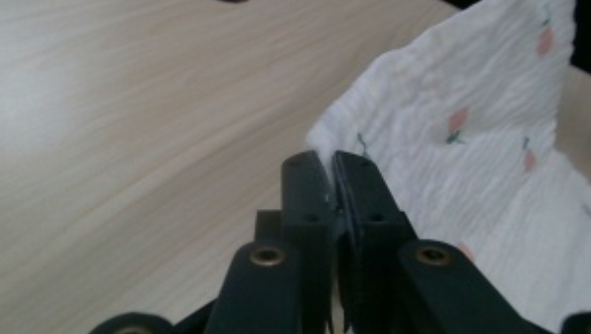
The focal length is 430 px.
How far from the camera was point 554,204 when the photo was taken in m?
0.304

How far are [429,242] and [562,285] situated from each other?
0.779 ft

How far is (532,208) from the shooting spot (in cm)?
29.3

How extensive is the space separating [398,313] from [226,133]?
0.739 ft

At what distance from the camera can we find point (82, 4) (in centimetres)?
35.2

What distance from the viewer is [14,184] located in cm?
21.8

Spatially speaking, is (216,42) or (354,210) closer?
(354,210)

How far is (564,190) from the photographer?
31.8cm

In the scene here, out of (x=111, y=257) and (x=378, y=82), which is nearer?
(x=378, y=82)

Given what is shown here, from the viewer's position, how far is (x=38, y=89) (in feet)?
0.887

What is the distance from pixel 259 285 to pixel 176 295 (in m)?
0.150

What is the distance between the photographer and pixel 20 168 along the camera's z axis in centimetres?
22.6

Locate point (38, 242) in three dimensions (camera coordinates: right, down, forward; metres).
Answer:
(-0.122, 0.036, 0.200)

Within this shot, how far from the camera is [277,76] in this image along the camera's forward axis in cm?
35.0

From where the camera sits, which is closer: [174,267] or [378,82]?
[378,82]

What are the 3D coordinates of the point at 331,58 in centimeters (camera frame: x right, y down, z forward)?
(3.2, -9.9, 39.0)

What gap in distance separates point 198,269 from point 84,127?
0.120m
